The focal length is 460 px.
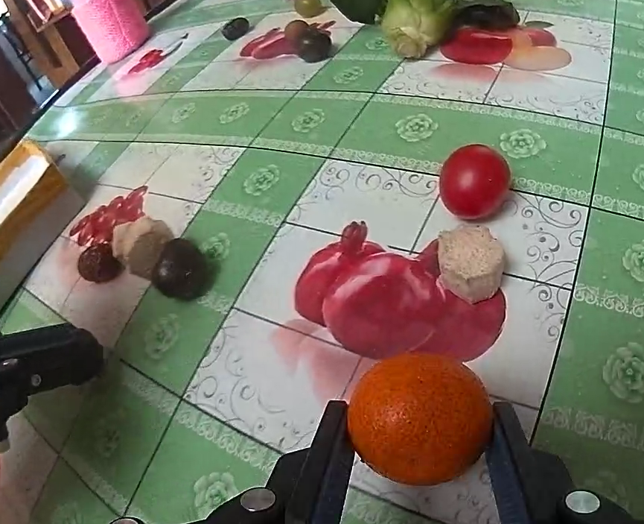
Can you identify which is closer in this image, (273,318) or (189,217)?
(273,318)

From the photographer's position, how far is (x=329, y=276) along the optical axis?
7.64 inches

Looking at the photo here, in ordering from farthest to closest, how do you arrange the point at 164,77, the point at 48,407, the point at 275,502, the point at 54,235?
the point at 164,77 → the point at 54,235 → the point at 48,407 → the point at 275,502

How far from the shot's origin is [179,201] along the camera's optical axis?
26.3 cm

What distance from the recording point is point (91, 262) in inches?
9.35

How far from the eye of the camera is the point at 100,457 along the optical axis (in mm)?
179

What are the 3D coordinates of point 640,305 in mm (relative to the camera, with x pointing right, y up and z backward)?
(116, -15, -139)

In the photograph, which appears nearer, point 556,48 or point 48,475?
point 48,475

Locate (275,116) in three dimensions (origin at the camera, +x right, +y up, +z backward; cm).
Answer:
(-3.3, 9.3, -28.5)

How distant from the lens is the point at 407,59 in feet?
0.932

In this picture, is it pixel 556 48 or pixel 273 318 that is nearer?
pixel 273 318

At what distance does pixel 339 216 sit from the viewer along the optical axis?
8.41 inches

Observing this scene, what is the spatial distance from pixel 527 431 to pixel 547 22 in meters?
0.291

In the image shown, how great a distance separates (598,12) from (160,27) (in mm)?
532

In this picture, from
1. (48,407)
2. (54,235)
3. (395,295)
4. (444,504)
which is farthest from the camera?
(54,235)

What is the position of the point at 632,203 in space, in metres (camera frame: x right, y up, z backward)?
(0.133, 0.028, -0.165)

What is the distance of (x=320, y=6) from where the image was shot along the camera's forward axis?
1.233 feet

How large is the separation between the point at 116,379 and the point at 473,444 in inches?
6.81

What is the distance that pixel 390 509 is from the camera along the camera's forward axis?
13.0cm

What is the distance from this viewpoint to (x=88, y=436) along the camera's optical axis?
0.188 meters

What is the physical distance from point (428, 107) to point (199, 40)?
0.317m

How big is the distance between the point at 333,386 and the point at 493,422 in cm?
7.5

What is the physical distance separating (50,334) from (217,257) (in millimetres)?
92
